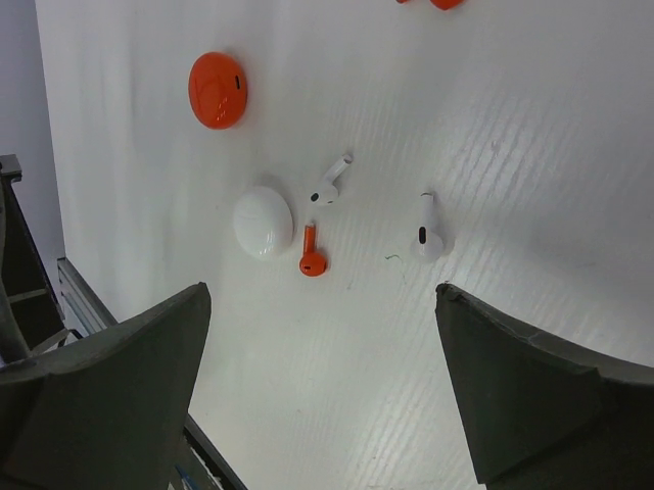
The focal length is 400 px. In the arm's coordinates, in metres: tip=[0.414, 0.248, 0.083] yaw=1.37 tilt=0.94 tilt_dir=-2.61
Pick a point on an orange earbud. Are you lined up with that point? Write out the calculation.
Orange earbud: pixel (312, 262)
Spot straight below the gripper: (417, 255)
Error right in the image: about -0.066 m
Error up in the image: about -0.015 m
Image right, in the arm's axes = (cos(yaw), sin(yaw)) = (cos(1.37), sin(1.37)) = (0.199, 0.980)
Image up, in the arm's axes = (-sin(yaw), cos(yaw)) = (-0.980, 0.199)
Move = error right * image right + error up * image up = -0.066 * (0.199, 0.980) + (-0.015) * (-0.980, 0.199) = (0.002, -0.068) m
Target = tip + move = (0.414, 0.248) + (0.002, -0.068) = (0.416, 0.180) m
Distance to move = sqrt(0.002^2 + (-0.068)^2) = 0.068 m
Lined up (within 0.02 m)? 0.068 >= 0.02, so no
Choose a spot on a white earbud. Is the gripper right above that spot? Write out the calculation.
White earbud: pixel (325, 194)
Spot straight below the gripper: (417, 255)
Error right in the image: about -0.052 m
Error up in the image: about 0.028 m
Image right, in the arm's axes = (cos(yaw), sin(yaw)) = (cos(1.37), sin(1.37)) = (0.199, 0.980)
Image up, in the arm's axes = (-sin(yaw), cos(yaw)) = (-0.980, 0.199)
Move = error right * image right + error up * image up = -0.052 * (0.199, 0.980) + 0.028 * (-0.980, 0.199) = (-0.038, -0.045) m
Target = tip + move = (0.414, 0.248) + (-0.038, -0.045) = (0.376, 0.203) m
Distance to move = sqrt((-0.038)^2 + (-0.045)^2) = 0.059 m
Lined up (within 0.02 m)? 0.059 >= 0.02, so no
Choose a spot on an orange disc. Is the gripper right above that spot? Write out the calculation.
Orange disc: pixel (217, 81)
Spot straight below the gripper: (417, 255)
Error right in the image: about -0.136 m
Error up in the image: about 0.094 m
Image right, in the arm's axes = (cos(yaw), sin(yaw)) = (cos(1.37), sin(1.37)) = (0.199, 0.980)
Image up, in the arm's axes = (-sin(yaw), cos(yaw)) = (-0.980, 0.199)
Move = error right * image right + error up * image up = -0.136 * (0.199, 0.980) + 0.094 * (-0.980, 0.199) = (-0.119, -0.115) m
Target = tip + move = (0.414, 0.248) + (-0.119, -0.115) = (0.295, 0.133) m
Distance to move = sqrt((-0.119)^2 + (-0.115)^2) = 0.165 m
Lined up (within 0.02 m)? 0.165 >= 0.02, so no
